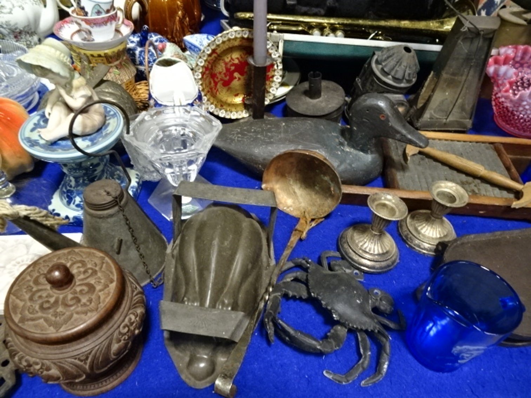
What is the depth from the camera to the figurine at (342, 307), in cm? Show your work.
Opposite edges: (273, 287), (389, 361)
True size across the view ≈ 15.2 cm
Size in pixels = √((389 − 273)² + (361 − 287)²) = 138 px
Focal length ≈ 370 px
Depth = focal length × true size ÷ size in pixels = 370 × 15.2 ÷ 138 = 40.8 cm
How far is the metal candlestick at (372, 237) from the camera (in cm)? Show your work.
Opposite edges: (372, 193), (372, 273)
True size across the view ≈ 10.1 cm
Size in pixels = 273 − 193 = 80 px
Depth = focal length × true size ÷ size in pixels = 370 × 10.1 ÷ 80 = 46.7 cm
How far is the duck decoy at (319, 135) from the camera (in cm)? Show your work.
Opposite edges: (214, 144), (428, 141)
True size across the view ≈ 32.1 cm
Size in pixels = √((428 − 214)² + (144 − 141)²) = 214 px
Depth = focal length × true size ÷ size in pixels = 370 × 32.1 ÷ 214 = 55.5 cm
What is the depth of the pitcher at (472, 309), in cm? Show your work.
Opposite edges: (501, 276), (417, 361)
True size across the view ≈ 12.3 cm
Size in pixels = √((501 − 417)² + (361 − 276)²) = 120 px
Depth = focal length × true size ÷ size in pixels = 370 × 12.3 ÷ 120 = 37.9 cm
